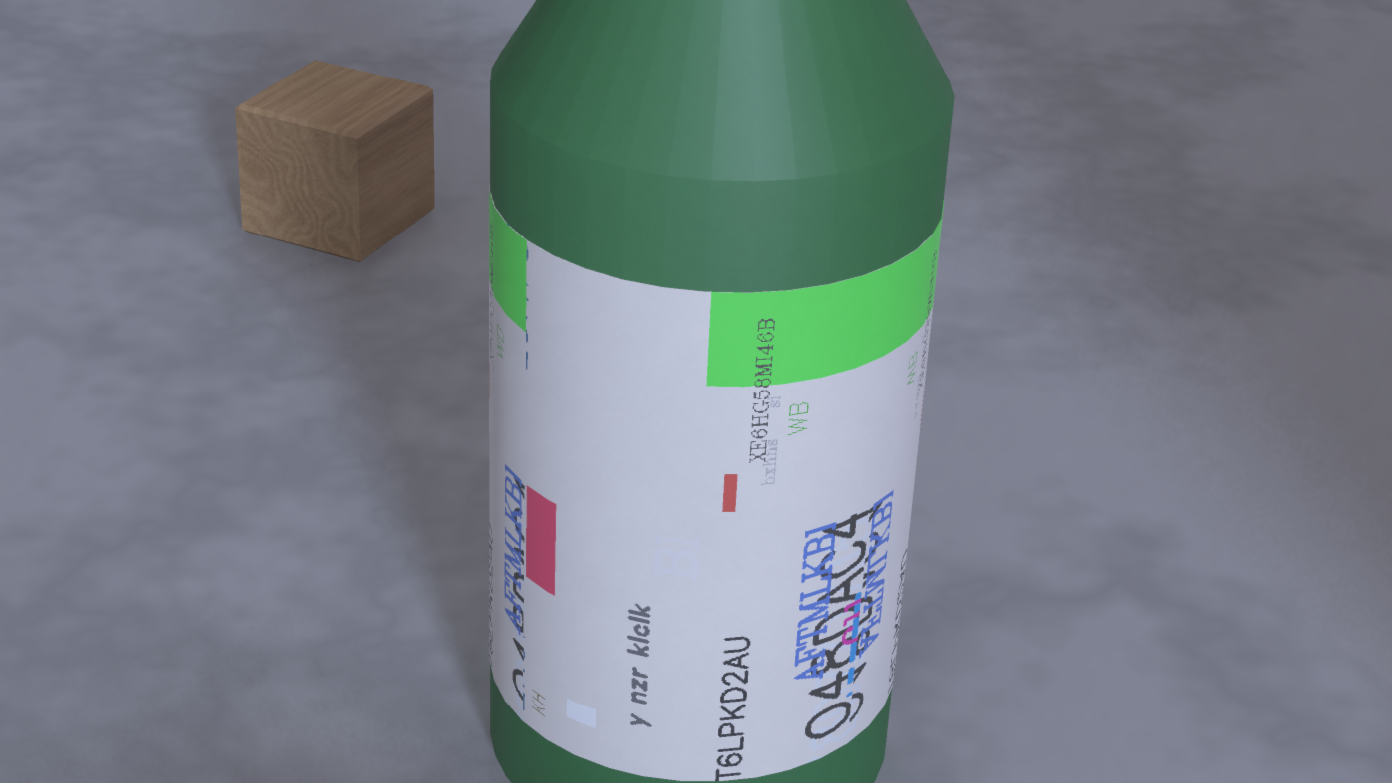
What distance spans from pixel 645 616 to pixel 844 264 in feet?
0.202

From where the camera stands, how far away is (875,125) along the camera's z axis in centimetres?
31.6

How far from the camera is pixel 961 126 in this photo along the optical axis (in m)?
0.612

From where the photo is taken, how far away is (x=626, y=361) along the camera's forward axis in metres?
0.325

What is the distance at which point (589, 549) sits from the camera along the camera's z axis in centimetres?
34.3

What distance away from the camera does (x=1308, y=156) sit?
60.5 cm

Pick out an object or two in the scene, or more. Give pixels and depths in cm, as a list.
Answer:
- block (335, 159): 52.1 cm

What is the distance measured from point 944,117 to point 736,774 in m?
0.104

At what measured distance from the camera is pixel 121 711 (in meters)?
0.391

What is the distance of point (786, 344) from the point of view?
322 mm

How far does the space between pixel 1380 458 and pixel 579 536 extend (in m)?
0.205

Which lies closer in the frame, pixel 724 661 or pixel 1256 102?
pixel 724 661

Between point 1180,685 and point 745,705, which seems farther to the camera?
point 1180,685

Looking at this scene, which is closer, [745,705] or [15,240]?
[745,705]

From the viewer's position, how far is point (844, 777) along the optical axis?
37.2 centimetres

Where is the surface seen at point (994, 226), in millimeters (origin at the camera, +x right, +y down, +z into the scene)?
(70, -39, 563)

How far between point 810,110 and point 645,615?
80 millimetres

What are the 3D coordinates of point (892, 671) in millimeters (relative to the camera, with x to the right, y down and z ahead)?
(31, 44, 378)
